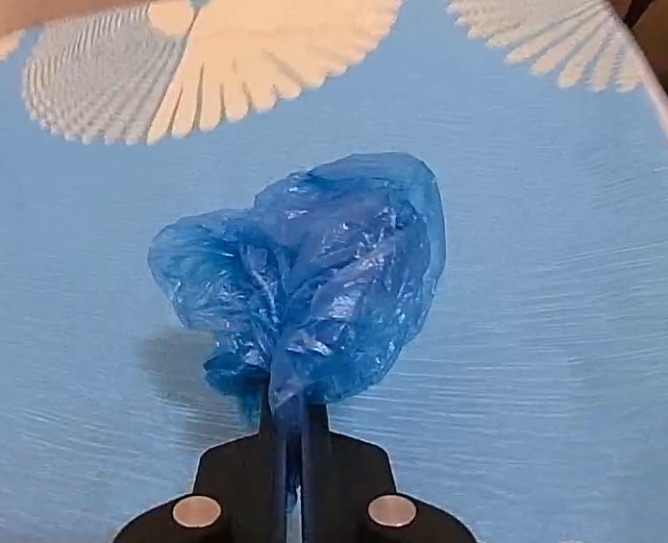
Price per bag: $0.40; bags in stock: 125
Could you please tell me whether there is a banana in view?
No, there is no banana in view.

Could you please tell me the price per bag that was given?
The price per bag is $0.40.

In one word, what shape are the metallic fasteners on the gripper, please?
Round

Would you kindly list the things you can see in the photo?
I can see a crumpled blue plastic bag, a black gripper, and a light blue surface with cream fan-like patterns.

Guess how far the crumpled blue plastic bag at 314,272 is from the lens.
0.116 m.

